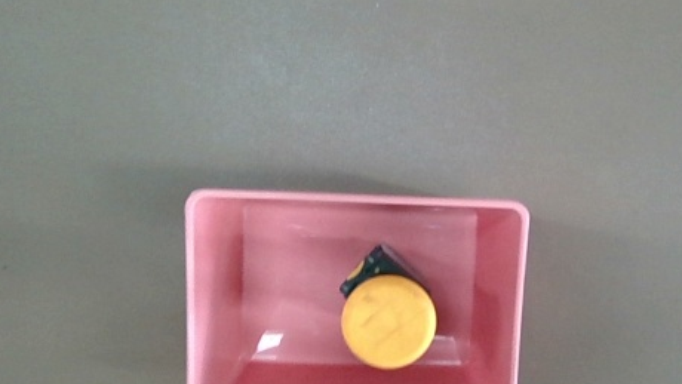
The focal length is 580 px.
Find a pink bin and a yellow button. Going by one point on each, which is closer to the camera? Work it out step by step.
Pink bin: pixel (276, 374), depth ≈ 30.3 cm
Yellow button: pixel (387, 322), depth ≈ 23.3 cm
Depths: 23.3 < 30.3
Answer: yellow button
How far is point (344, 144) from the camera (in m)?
0.304
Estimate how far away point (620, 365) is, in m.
0.325
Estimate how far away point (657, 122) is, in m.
0.311
